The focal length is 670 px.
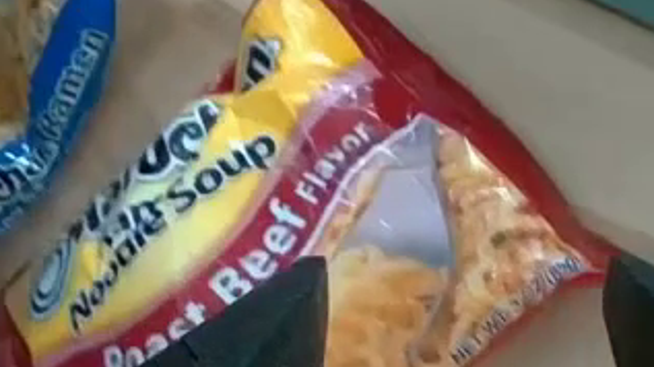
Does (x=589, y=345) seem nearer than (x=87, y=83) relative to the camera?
Yes

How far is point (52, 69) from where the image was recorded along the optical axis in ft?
0.709

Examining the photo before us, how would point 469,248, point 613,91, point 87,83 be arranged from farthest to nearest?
point 87,83 > point 613,91 > point 469,248

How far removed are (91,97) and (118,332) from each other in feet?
0.309

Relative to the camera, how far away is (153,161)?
0.571 feet

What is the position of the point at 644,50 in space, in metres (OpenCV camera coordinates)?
(0.081, -0.034, 0.162)

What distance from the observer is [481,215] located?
0.458 ft

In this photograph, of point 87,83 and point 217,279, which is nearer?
point 217,279

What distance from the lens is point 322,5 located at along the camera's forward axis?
0.567 ft

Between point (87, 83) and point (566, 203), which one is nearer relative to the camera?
point (566, 203)

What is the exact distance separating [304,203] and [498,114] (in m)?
0.059

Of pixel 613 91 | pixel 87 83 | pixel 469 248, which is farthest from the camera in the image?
pixel 87 83

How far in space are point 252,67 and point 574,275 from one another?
9.2 centimetres

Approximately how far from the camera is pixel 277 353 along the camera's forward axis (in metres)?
0.078

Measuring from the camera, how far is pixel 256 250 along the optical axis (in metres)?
0.152

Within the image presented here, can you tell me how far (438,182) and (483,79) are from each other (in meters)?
0.048

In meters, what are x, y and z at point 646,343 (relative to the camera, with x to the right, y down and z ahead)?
(0.044, 0.022, 0.087)

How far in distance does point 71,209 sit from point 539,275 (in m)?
0.162

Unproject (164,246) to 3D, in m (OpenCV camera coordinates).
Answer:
(-0.036, 0.014, 0.158)

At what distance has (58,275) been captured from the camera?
0.181 meters

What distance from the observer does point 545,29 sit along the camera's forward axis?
17.7 cm

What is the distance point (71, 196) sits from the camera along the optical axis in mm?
235

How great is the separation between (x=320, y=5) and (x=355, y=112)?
0.033m
